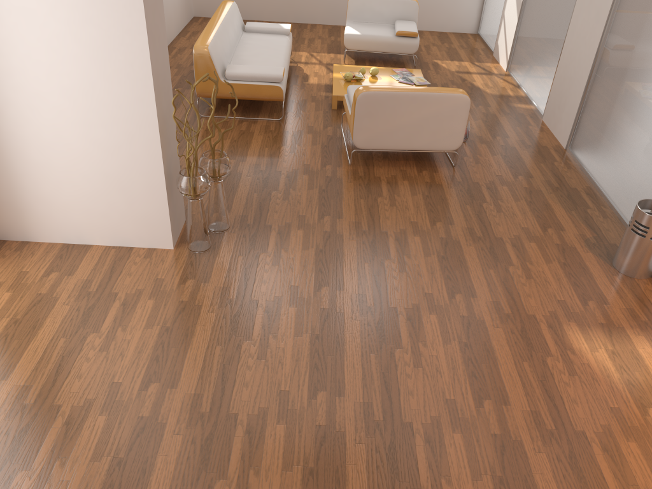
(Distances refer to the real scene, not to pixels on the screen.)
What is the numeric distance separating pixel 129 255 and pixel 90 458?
4.75ft

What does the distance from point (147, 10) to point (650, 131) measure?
10.9 ft

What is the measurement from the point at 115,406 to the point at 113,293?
0.83m

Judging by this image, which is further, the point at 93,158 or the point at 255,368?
the point at 93,158

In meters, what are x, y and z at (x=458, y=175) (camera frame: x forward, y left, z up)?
(4.66, -1.09, 0.57)

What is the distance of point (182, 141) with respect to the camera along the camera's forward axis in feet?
16.1

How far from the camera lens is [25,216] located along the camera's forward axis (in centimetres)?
348

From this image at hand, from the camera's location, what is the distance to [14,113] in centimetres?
310

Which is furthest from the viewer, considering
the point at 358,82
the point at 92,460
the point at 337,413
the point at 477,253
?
the point at 358,82

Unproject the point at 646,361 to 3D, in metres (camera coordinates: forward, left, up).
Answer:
(3.01, -1.71, -0.62)

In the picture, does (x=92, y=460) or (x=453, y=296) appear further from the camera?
(x=453, y=296)

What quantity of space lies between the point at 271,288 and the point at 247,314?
262 mm

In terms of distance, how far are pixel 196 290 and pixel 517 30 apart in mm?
5404

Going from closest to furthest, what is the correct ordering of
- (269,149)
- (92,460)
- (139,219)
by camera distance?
(92,460) < (139,219) < (269,149)

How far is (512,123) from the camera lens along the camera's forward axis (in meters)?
5.66

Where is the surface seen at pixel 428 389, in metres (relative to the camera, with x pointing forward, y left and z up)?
(2.76, -0.50, -0.71)

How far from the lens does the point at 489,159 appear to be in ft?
16.2

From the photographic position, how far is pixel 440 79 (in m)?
6.68

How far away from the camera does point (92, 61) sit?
2929 mm

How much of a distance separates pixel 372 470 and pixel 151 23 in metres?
2.42

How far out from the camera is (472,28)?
850 centimetres

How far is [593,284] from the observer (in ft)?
11.6

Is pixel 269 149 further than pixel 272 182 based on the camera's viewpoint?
Yes
